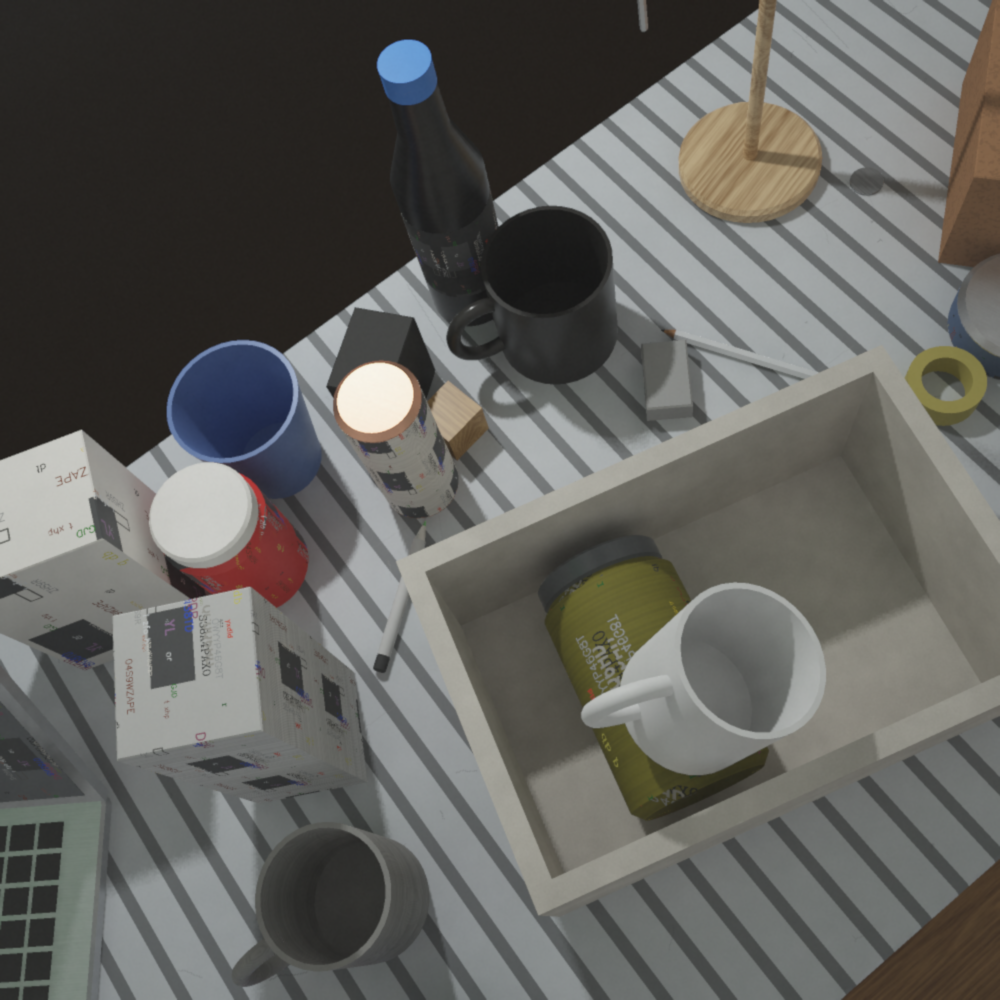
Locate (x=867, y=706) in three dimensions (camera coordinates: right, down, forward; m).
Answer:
(0.222, 0.125, 0.648)

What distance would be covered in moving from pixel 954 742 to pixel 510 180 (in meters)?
0.98

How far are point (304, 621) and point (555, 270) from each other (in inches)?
12.02

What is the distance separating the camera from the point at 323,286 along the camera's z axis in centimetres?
131.6

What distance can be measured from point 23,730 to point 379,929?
0.24 metres

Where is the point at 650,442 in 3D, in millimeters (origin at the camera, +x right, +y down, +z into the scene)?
(103, -39, 734)

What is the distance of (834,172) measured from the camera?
79.2 centimetres

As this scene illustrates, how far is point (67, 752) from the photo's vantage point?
2.113 ft

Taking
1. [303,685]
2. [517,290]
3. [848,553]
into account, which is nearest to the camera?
[303,685]

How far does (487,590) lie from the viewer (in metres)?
0.66

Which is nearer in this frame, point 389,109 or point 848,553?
point 848,553

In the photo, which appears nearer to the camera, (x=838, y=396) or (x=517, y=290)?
(x=838, y=396)

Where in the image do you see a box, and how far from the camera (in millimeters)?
(78, 550), 578 millimeters

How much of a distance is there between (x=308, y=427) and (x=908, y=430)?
1.224 feet

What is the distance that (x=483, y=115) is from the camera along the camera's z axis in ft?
4.16

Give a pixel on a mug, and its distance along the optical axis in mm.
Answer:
(728,670), 586 mm

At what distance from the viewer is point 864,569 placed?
0.68m

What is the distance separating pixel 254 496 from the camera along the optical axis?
25.46 inches

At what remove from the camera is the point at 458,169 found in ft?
2.12
